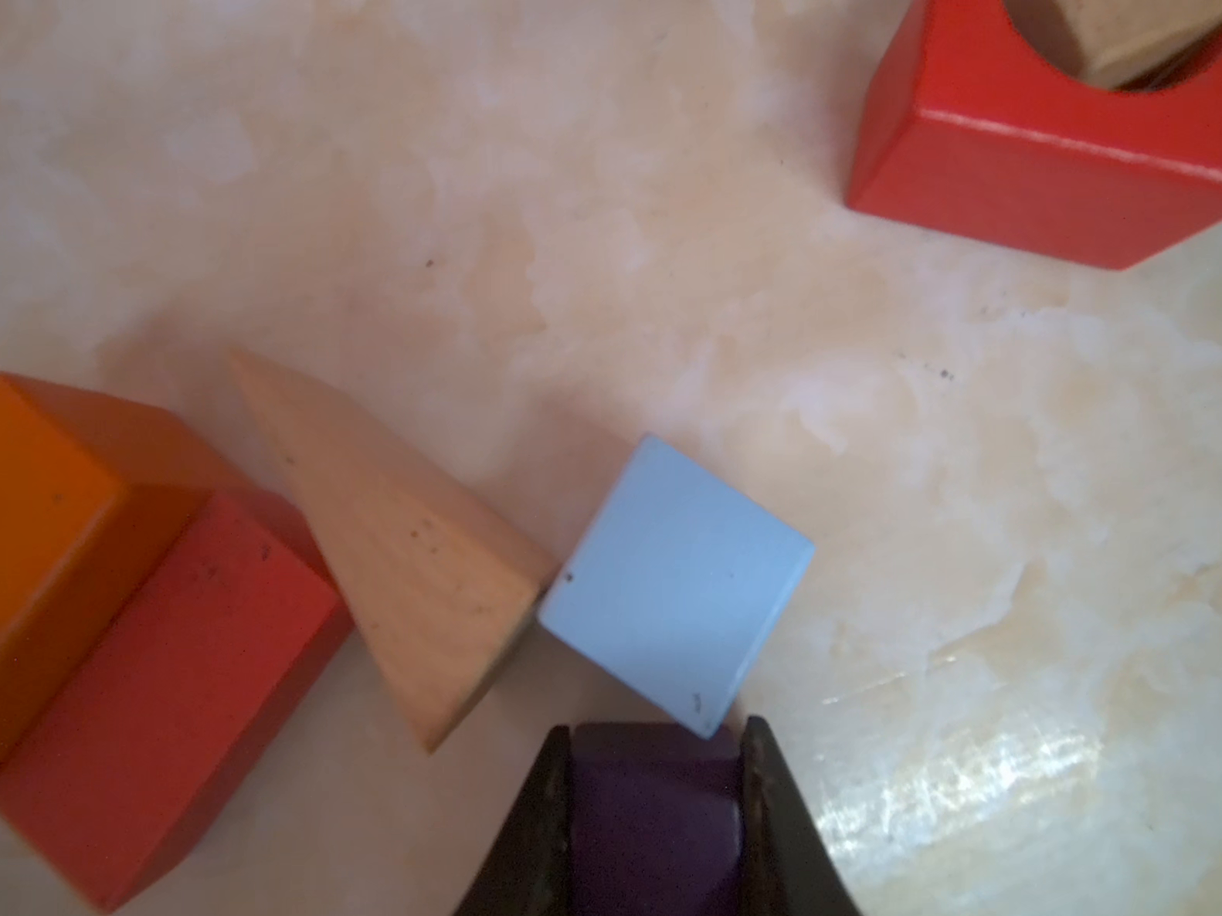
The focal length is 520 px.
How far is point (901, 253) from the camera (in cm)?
10.8
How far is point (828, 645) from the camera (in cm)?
10.1
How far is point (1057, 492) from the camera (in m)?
0.103
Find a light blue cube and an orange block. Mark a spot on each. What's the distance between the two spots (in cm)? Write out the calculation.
Light blue cube: at (683, 571), depth ≈ 7.4 cm
Orange block: at (60, 484), depth ≈ 7.7 cm
Gap in the image plane ≈ 9.3 cm
Depth gap = 7.7 - 7.4 = 0.3 cm
Straight-line distance = sqrt(gap in the image plane^2 + depth gap^2) = sqrt(9.3^2 + 0.3^2) = 9.3 cm
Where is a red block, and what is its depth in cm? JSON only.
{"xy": [112, 786], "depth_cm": 8.4}
